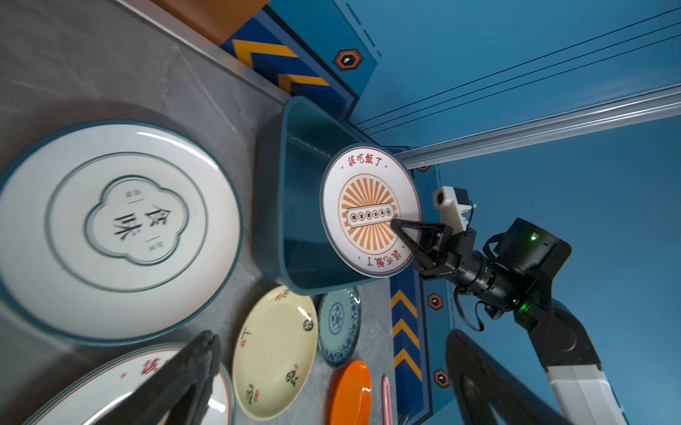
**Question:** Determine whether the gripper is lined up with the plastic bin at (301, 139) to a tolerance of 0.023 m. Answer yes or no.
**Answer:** no

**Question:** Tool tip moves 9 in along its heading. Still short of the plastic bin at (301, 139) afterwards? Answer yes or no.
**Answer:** yes

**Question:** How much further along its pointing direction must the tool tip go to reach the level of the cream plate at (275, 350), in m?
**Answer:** 0.155 m or so.

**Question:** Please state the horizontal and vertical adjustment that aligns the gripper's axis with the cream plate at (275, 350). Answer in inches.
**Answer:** Shift 3.0 in to the left and 9.0 in down.

